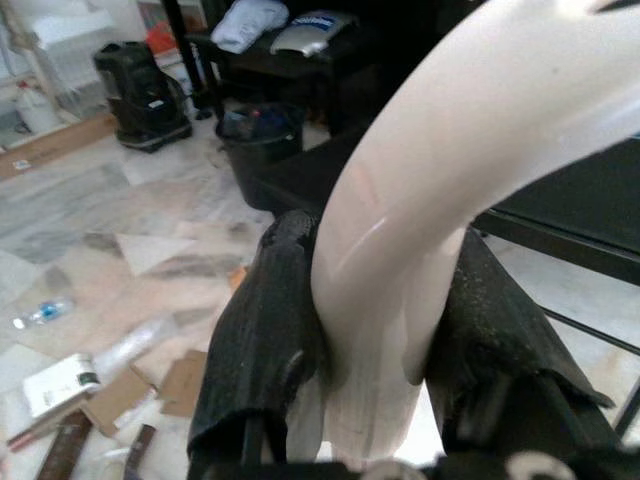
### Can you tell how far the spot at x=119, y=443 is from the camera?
Its depth is about 0.824m.

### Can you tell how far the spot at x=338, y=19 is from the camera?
Its depth is about 1.169m.

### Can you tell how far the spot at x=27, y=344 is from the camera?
Its depth is about 1.046m.

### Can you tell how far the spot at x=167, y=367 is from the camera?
Its depth is about 0.949m.

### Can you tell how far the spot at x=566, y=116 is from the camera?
Its depth is about 0.066m.

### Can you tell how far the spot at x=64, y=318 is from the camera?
Its depth is about 1.103m.

